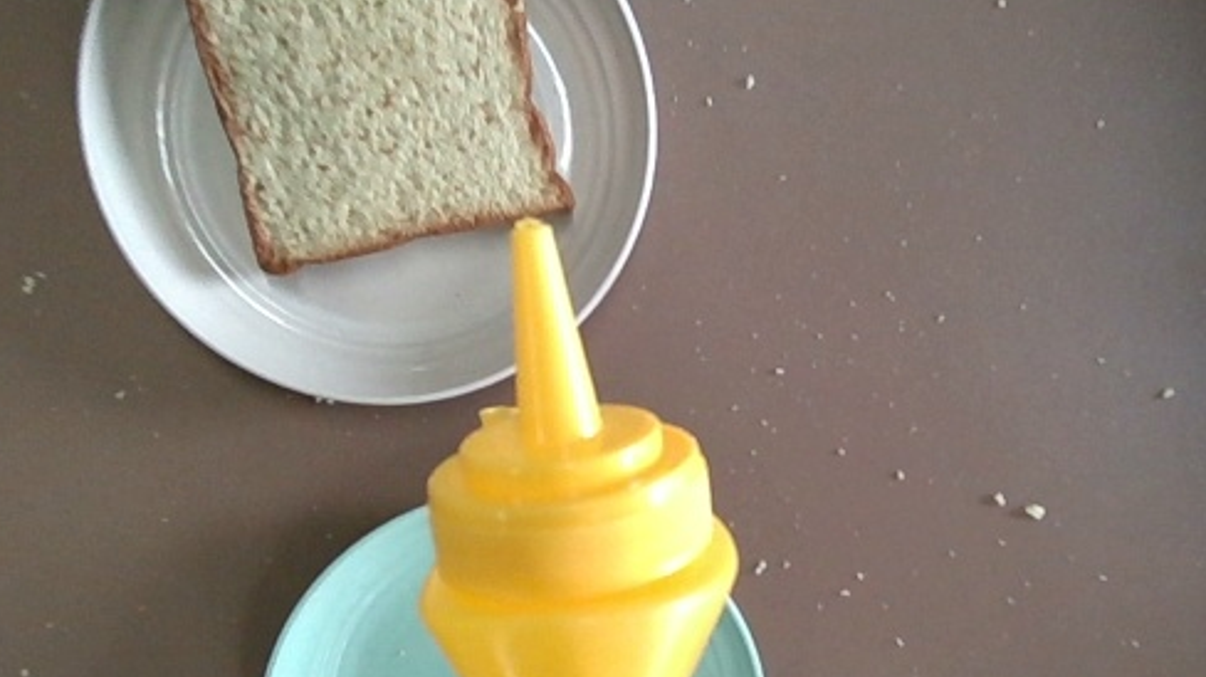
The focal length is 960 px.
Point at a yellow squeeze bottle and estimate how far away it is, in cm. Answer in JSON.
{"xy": [586, 559], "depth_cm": 12.5}
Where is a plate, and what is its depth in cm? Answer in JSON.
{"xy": [401, 324], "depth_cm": 35.9}
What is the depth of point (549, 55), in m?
0.352
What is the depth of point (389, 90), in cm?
32.8
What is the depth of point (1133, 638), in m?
0.429
